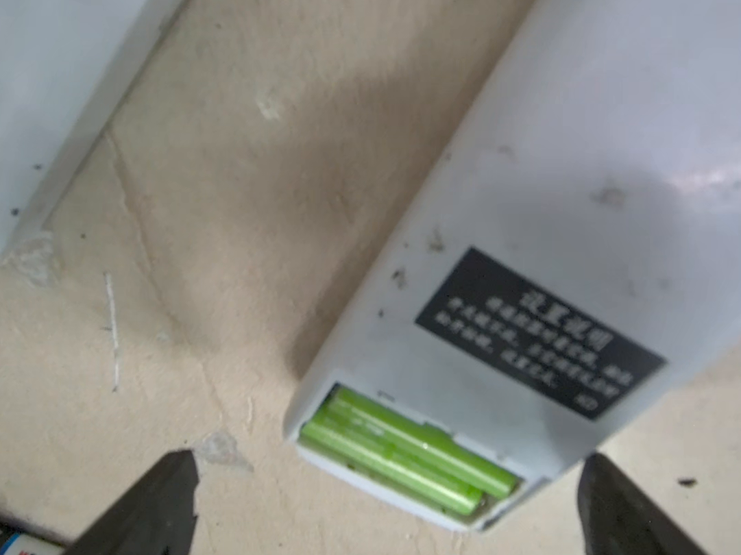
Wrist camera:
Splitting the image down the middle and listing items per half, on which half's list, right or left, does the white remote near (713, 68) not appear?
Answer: left
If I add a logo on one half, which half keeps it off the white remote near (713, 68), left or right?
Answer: left
